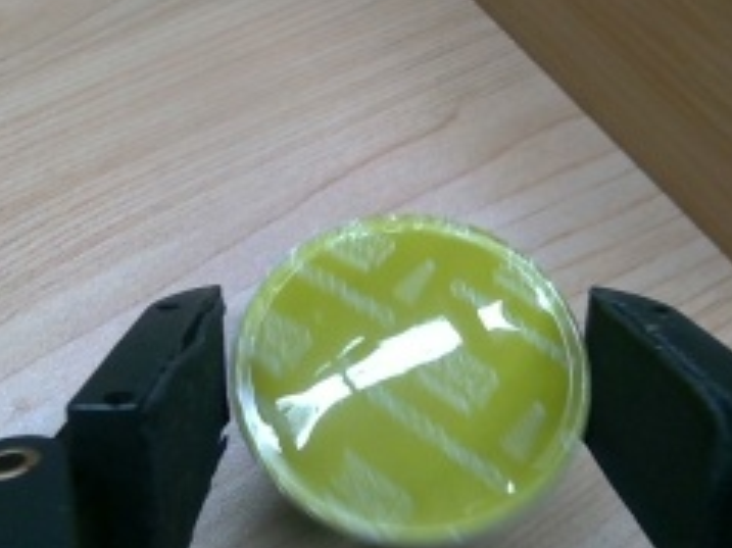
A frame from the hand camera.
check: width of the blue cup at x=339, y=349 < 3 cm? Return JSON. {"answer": null}
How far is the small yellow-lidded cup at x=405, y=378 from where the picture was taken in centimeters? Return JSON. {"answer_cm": 8.4}
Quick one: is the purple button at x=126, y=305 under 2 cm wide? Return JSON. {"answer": null}
